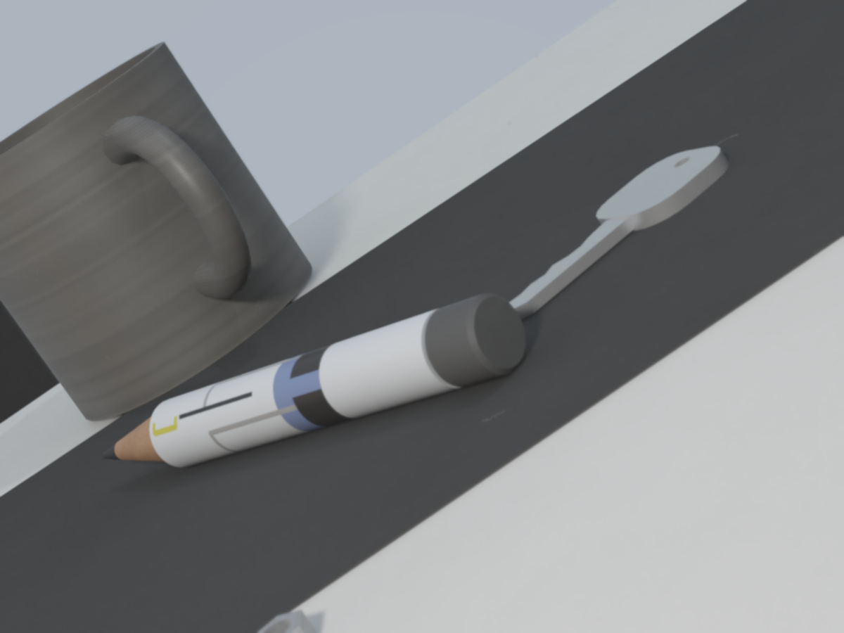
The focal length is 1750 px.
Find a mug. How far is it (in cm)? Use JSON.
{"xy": [134, 240], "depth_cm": 47.3}
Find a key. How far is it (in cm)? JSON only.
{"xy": [631, 214], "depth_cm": 36.7}
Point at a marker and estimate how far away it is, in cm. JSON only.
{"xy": [334, 384], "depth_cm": 35.3}
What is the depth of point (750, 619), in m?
0.209
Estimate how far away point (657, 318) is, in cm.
31.4
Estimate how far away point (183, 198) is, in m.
0.445
